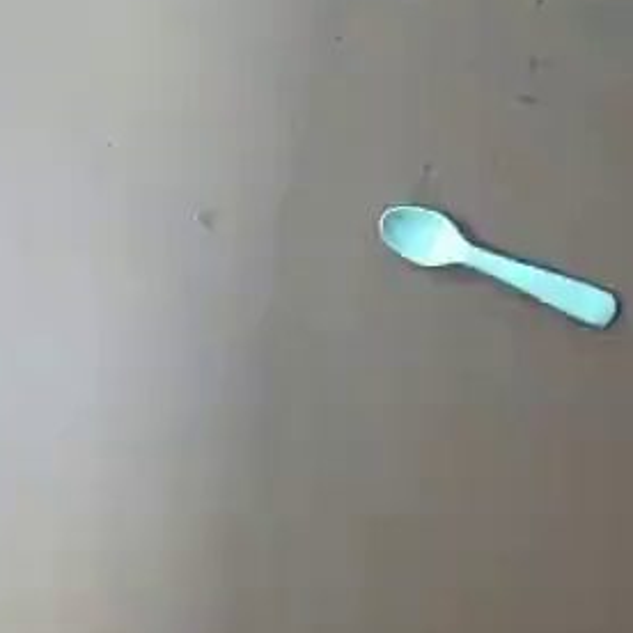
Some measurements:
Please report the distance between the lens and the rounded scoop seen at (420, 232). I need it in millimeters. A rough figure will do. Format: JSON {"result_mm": 554}
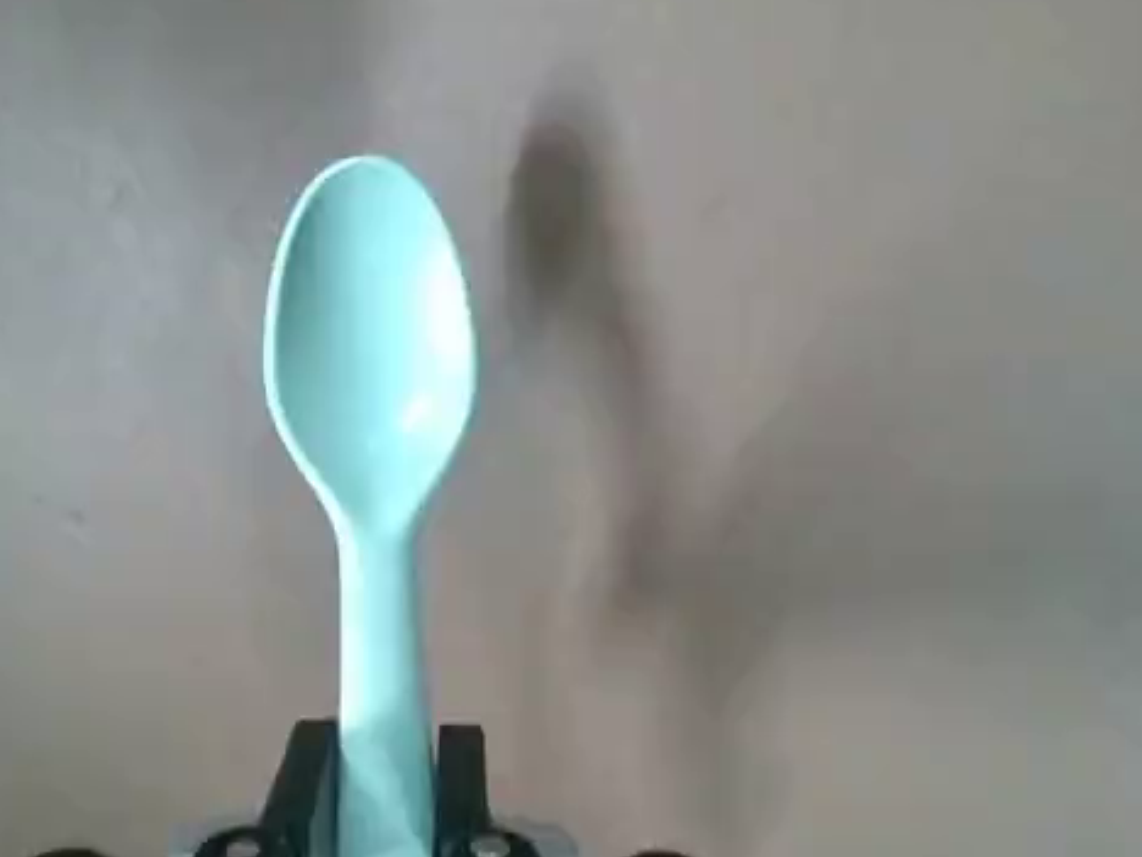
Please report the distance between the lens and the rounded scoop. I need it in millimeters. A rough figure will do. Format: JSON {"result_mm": 145}
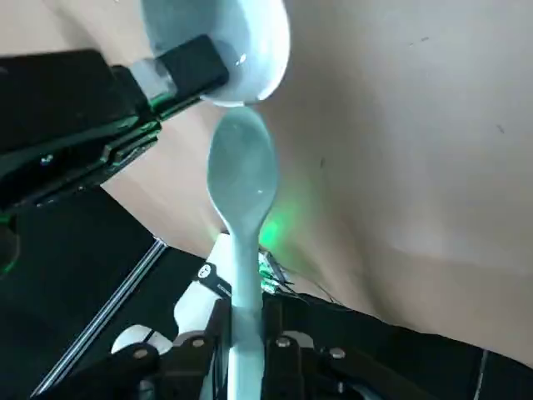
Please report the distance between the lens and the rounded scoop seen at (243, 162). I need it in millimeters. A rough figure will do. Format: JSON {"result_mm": 150}
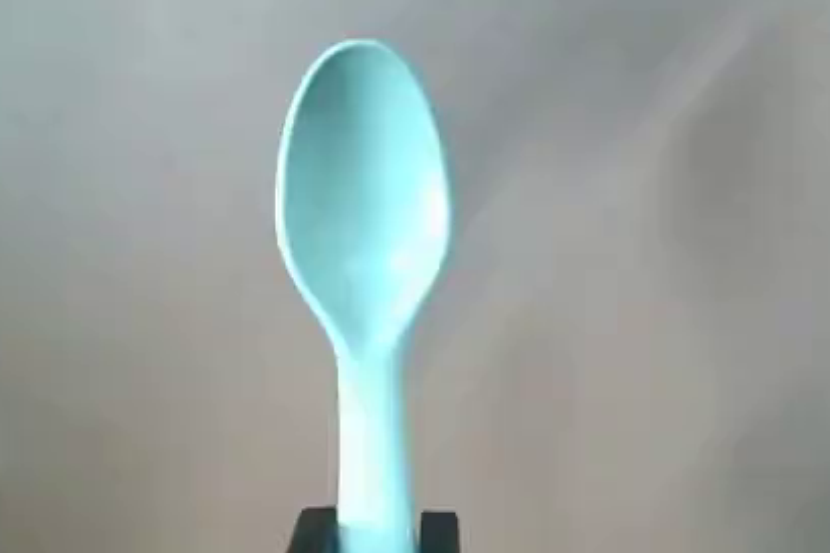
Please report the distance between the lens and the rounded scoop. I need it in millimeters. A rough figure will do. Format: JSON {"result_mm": 151}
